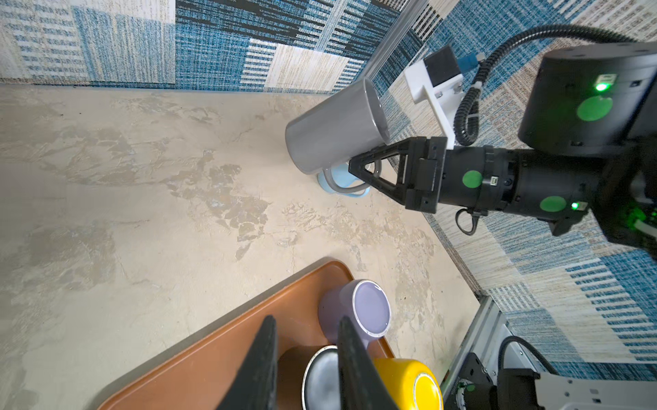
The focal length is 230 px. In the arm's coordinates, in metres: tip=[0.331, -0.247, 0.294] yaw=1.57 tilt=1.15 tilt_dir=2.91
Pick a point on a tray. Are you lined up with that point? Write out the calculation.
Tray: pixel (190, 382)
Going straight down, the gripper lands at: (213, 363)
Gap right in the image ≈ -0.022 m
Gap up in the image ≈ -0.018 m
Image right, in the arm's axes = (cos(yaw), sin(yaw)) = (cos(1.57), sin(1.57)) = (0.001, 1.000)
Image up, in the arm's axes = (-sin(yaw), cos(yaw)) = (-1.000, 0.001)
Move = gap right * image right + gap up * image up = -0.022 * (0.001, 1.000) + (-0.018) * (-1.000, 0.001) = (0.018, -0.022) m
Goal = tip + move = (0.331, -0.247) + (0.018, -0.022) = (0.349, -0.269) m
Length of the move = sqrt(0.018^2 + (-0.022)^2) = 0.028 m
Lined up (within 0.02 m)? 0.028 >= 0.02, so no
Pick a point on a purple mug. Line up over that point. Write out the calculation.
Purple mug: pixel (357, 301)
Going straight down, the gripper lands at: (213, 363)
Gap right in the image ≈ 0.168 m
Gap up in the image ≈ 0.067 m
Image right, in the arm's axes = (cos(yaw), sin(yaw)) = (cos(1.57), sin(1.57)) = (0.001, 1.000)
Image up, in the arm's axes = (-sin(yaw), cos(yaw)) = (-1.000, 0.001)
Move = gap right * image right + gap up * image up = 0.168 * (0.001, 1.000) + 0.067 * (-1.000, 0.001) = (-0.067, 0.168) m
Goal = tip + move = (0.331, -0.247) + (-0.067, 0.168) = (0.264, -0.079) m
Length of the move = sqrt((-0.067)^2 + 0.168^2) = 0.181 m
Lined up to begin with (within 0.02 m)? 0.181 >= 0.02, so no
